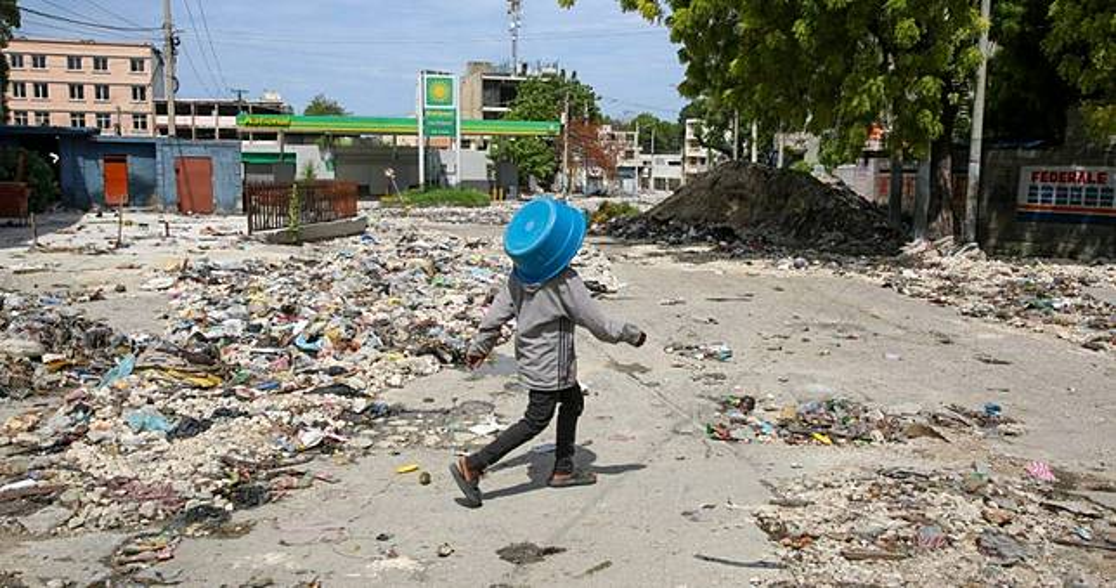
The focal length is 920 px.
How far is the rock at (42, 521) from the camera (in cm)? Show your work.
Edge pixels: (25, 530), (72, 509)
Physical size ≈ 26.6 cm
Size in pixels = sqrt((72 - 25)^2 + (530 - 509)^2) = 51 px
Distance from the camera = focal length * physical size / size in pixels = 920 * 26.6 / 51 = 479.8 cm
